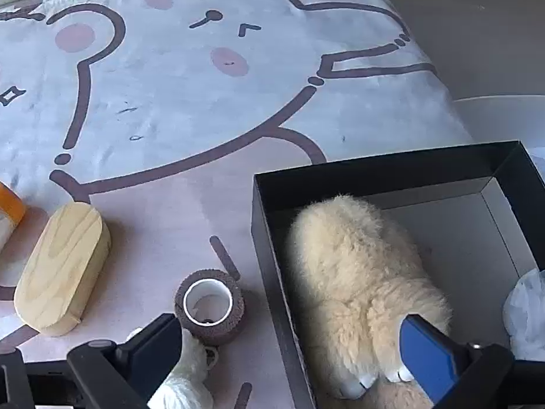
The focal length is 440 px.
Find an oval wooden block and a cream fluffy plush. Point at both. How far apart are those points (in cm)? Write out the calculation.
Oval wooden block: pixel (64, 264), depth ≈ 25.9 cm
Cream fluffy plush: pixel (358, 278), depth ≈ 22.1 cm
Difference in the image plane ≈ 18.2 cm
Depth difference = 25.9 - 22.1 = 3.8 cm
Distance = √(difference in the image plane² + depth difference²) = √(18.2² + 3.8²) = 18.6 cm
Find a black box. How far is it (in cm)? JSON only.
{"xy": [482, 219], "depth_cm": 33.4}
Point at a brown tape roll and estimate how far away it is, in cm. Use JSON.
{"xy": [208, 299], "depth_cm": 26.7}
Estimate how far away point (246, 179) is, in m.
0.33
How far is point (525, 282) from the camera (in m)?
0.27
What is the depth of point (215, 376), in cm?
25.8
